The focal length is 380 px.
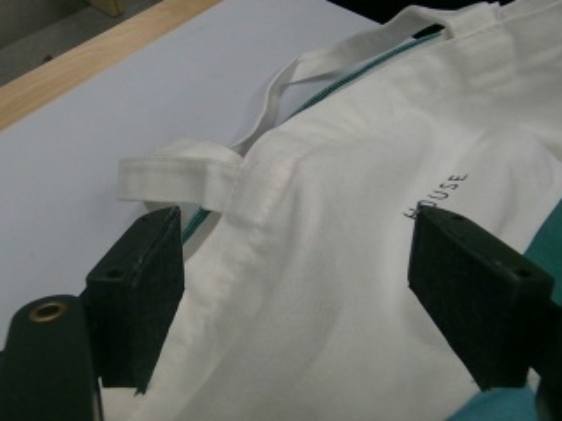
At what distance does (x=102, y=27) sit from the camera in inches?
53.69

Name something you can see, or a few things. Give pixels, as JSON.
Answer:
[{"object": "bag", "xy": [376, 218]}]

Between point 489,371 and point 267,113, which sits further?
point 267,113

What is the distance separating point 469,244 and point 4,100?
40.6cm

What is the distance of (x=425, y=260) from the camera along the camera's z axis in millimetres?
95

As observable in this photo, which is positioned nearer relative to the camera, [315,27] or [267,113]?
[267,113]

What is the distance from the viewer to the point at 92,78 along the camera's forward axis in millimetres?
337

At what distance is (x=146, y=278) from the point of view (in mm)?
73

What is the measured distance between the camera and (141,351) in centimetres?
7.1

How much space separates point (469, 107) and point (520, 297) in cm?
20.1

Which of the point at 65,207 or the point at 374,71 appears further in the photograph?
the point at 65,207

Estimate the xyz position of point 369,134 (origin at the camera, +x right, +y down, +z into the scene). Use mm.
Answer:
(48, -41, 209)

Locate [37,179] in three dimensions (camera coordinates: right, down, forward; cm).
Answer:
(-18.1, -2.3, 27.0)

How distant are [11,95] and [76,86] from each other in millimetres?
71

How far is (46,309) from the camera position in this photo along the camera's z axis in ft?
0.207

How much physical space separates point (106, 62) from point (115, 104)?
0.087m

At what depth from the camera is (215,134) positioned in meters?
0.312

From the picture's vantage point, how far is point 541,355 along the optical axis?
69 mm
